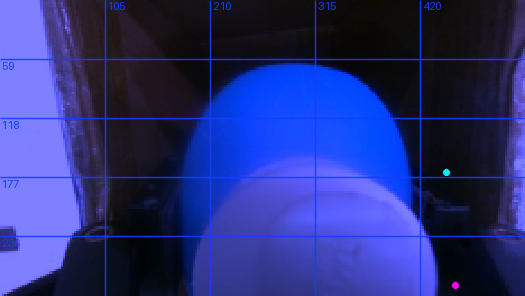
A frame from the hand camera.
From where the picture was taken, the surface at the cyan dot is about 79 mm away.
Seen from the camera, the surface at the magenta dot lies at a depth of 73 mm.
